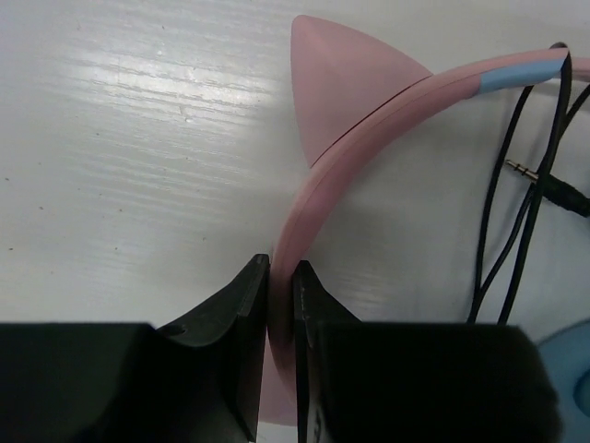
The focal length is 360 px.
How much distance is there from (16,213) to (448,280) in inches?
7.57

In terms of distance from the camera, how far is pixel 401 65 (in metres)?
0.115

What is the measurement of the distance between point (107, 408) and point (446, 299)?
6.43 inches

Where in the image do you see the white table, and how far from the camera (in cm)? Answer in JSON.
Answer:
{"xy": [138, 138], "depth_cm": 14.6}

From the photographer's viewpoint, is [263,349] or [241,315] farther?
[263,349]

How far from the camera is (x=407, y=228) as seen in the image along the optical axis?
15.9 centimetres

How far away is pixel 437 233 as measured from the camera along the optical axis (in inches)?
6.29

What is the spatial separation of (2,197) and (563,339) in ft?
0.851

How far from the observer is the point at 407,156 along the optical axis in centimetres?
15.1

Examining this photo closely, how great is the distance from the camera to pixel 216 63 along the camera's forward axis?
140 mm

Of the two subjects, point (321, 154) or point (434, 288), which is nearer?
point (321, 154)

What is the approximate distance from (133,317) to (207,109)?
0.328ft

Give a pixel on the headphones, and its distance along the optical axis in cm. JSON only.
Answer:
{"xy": [387, 111], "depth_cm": 10.8}

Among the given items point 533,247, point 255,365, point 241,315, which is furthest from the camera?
point 533,247

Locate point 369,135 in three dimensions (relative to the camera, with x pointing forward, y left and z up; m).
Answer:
(0.109, -0.022, 0.027)

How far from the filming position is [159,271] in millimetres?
161

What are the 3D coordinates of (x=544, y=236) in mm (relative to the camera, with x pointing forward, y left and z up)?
(162, -112, -5)

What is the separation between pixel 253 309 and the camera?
0.321ft

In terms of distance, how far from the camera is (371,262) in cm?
16.3
